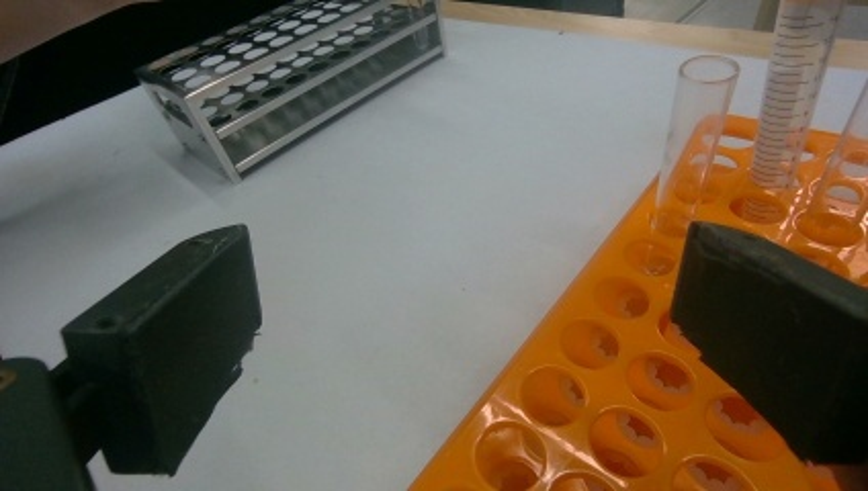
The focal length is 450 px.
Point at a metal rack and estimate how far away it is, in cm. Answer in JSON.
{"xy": [261, 82], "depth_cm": 34.3}
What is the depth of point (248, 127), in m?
0.334
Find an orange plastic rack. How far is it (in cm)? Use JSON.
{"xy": [604, 414], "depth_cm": 12.7}
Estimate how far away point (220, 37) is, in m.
0.364
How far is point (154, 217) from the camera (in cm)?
32.7
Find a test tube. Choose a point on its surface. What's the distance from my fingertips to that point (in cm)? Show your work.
Where the fingertips would meet: pixel (468, 271), depth ≈ 11.2 cm
Test tube: pixel (707, 72), depth ≈ 12.6 cm
Ahead = object depth - fingertip depth = 12.6 - 11.2 = 1.4 cm
Right of the fingertips ≈ 7.0 cm
Down from the fingertips ≈ -5.6 cm
Straight-line distance = √(ahead² + right² + down²) = √(1.4² + 7.0² + (-5.6)²) = 9.1 cm
